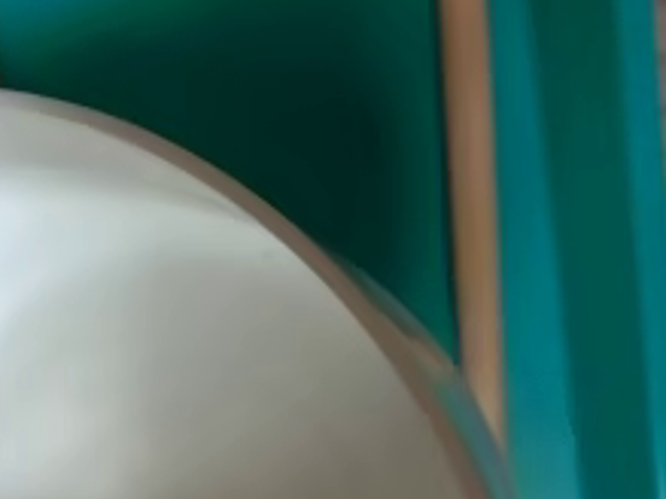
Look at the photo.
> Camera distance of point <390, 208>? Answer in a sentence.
Seen from the camera, point <390, 208> lies at a depth of 6 inches.
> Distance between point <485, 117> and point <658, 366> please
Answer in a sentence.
Taking depth into account, point <485, 117> and point <658, 366> are 2 inches apart.
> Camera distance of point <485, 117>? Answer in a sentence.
The photo places point <485, 117> at a depth of 6 inches.
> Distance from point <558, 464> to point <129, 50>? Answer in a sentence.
The Euclidean distance from point <129, 50> to point <558, 464> measures 4 inches.
